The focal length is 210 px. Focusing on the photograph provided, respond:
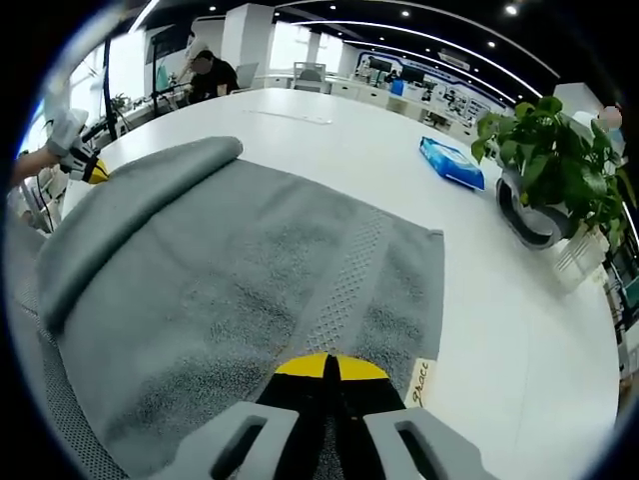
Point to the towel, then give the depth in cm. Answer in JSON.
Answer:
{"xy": [250, 271], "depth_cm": 14.8}

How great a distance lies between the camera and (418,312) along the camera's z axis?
146 millimetres

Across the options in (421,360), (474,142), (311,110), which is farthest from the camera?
(311,110)

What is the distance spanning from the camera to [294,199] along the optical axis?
212mm

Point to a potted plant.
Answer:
(544, 164)

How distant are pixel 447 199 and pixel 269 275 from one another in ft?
0.92

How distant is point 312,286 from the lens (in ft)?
0.49

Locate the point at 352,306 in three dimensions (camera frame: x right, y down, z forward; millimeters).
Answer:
(18, 36, 143)

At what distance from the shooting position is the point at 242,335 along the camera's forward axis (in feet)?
0.38

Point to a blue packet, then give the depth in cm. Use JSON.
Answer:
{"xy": [451, 161], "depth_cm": 31.7}

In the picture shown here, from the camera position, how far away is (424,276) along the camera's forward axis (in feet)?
0.56

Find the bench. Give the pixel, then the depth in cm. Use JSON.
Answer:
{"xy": [499, 300], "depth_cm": 16.4}

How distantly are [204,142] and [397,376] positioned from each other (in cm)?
33.1

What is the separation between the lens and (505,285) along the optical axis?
0.18 meters

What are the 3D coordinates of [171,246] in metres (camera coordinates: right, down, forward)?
(-0.137, -0.007, 0.148)

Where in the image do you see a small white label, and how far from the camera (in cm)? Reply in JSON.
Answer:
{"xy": [419, 382], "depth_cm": 11.0}

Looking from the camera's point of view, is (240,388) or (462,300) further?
(462,300)

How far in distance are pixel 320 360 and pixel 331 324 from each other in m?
0.04

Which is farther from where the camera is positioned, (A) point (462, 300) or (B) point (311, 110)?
(B) point (311, 110)

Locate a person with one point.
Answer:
[208,72]

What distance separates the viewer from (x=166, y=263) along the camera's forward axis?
0.452 ft

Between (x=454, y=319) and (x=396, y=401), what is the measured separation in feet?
0.37

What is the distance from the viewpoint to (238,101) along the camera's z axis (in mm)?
606
